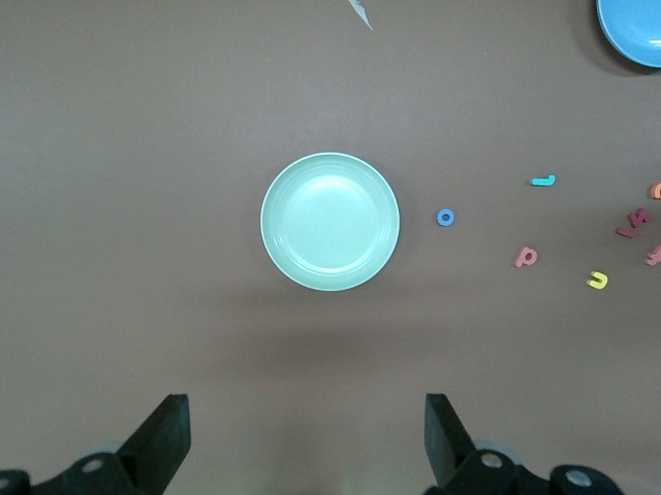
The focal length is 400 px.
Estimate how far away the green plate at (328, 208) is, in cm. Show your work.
Actual size ≈ 19.4 cm
Edge pixels: (261, 221), (399, 221)
Apparent size = 399 - 261 = 138 px
Depth = focal length · actual size / apparent size = 400 · 19.4 / 138 = 56.2 cm
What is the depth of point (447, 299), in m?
0.61
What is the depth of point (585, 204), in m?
0.59
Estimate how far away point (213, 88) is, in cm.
56.1
